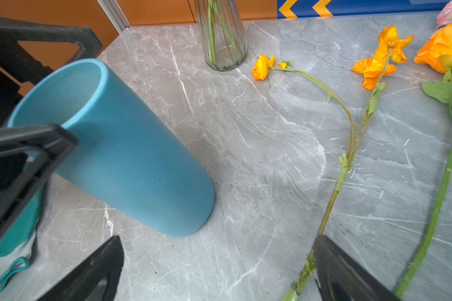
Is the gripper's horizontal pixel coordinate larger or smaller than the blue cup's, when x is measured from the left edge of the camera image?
larger
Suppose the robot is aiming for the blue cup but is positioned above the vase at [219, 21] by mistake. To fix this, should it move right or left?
left
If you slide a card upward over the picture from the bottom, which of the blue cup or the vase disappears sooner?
the blue cup
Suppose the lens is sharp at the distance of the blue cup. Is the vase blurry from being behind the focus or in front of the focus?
behind the focus
